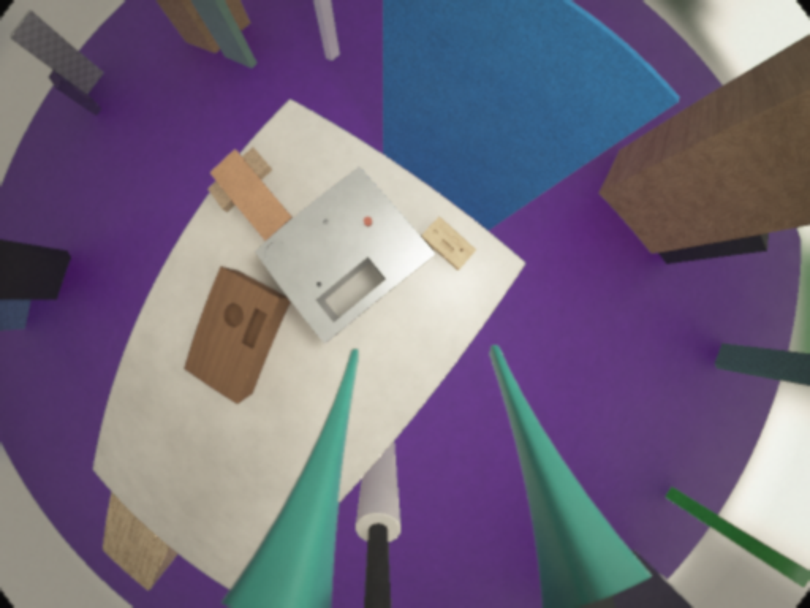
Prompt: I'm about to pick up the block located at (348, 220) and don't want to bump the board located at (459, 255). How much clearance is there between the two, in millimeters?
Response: 15 mm

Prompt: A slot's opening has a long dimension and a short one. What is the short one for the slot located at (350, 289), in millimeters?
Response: 44 mm

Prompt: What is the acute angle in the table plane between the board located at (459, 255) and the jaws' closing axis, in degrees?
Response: 42°

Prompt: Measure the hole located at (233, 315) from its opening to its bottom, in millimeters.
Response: 20 mm

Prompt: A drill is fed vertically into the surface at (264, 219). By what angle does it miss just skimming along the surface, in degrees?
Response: 79°

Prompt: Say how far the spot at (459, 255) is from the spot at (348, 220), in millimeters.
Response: 192 mm

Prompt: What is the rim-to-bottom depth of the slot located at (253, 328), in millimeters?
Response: 19 mm

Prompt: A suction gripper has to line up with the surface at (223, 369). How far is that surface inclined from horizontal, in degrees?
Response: 0°

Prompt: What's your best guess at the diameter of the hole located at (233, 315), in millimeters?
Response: 38 mm

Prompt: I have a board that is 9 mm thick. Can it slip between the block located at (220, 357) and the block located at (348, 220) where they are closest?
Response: yes

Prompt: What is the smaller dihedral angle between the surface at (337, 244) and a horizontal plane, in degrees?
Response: 0°

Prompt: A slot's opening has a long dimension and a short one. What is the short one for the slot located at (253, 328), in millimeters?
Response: 24 mm

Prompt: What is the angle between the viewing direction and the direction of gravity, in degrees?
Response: 4°

